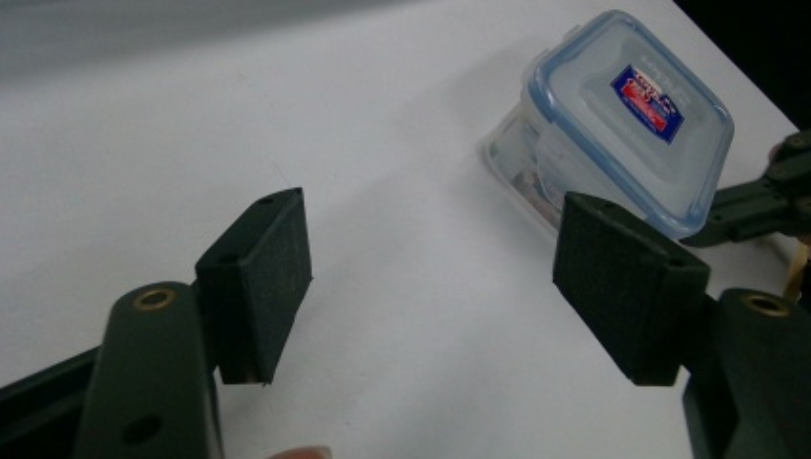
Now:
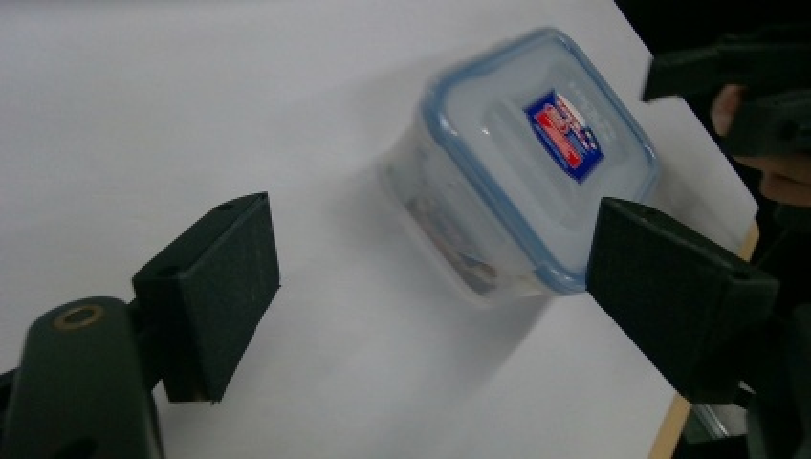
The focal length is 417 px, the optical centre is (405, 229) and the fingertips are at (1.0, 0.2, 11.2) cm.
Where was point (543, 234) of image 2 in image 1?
[648, 188]
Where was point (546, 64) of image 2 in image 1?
[618, 43]
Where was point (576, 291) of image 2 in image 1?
[683, 233]
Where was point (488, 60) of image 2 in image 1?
[573, 45]
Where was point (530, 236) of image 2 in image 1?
[639, 189]
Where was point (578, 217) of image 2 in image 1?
[673, 171]
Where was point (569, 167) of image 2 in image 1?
[657, 130]
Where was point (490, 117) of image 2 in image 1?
[586, 94]
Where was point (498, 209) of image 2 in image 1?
[608, 170]
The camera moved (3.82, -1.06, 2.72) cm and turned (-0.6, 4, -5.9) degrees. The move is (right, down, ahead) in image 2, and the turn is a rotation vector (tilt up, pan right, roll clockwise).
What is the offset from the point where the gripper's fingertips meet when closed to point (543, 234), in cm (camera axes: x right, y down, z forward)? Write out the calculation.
In image 1: (648, 188)
Lens distortion: small
Without the rotation = (648, 188) rotated by (0.6, -4, 5.9) degrees = (614, 208)
Disparity in x = 614 − 543 = 71 px
Pixels from centre = 614 − 405 = 209 px
Depth = (focal length × move right − pixels from centre × move ahead) / disparity = (417 × 3.82 − 209 × 2.72) / 71 = (1592.94 − 568.48) / 71 = 1024.46 / 71 = 14.4 cm
Right of the camera = (x − centre x) × depth / focal length = (543 − 405) × 14.4 / 417 = 4.8 cm
Down from the camera = (y − centre y) × depth / focal length = (234 − 229) × 14.4 / 417 = 0.2 cm
From the fingertips = (right, down, depth) − fingertips = (4.8, 0.2, 14.4) − (1.0, 0.2, 11.2) = (3.8, 0.0, 3.2) cm
Would closing now pinch that exact spot? no
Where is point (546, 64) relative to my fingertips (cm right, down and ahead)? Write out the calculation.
In image 1: (618, 43)
Lens distortion: small
Without the rotation = (618, 43) rotated by (0.6, -4, 5.9) degrees = (601, 65)
Disparity in x = 601 − 546 = 55 px
Pixels from centre = 601 − 405 = 196 px
Depth = (focal length × move right − pixels from centre × move ahead) / disparity = (417 × 3.82 − 196 × 2.72) / 55 = (1592.94 − 533.12) / 55 = 1059.82 / 55 = 19.3 cm
Right of the camera = (x − centre x) × depth / focal length = (546 − 405) × 19.3 / 417 = 6.5 cm
Down from the camera = (y − centre y) × depth / focal length = (64 − 229) × 19.3 / 417 = -7.6 cm
From the fingertips = (right, down, depth) − fingertips = (6.5, -7.6, 19.3) − (1.0, 0.2, 11.2) = (5.5, -7.8, 8.1) cm
Would closing now pinch that exact spot? no
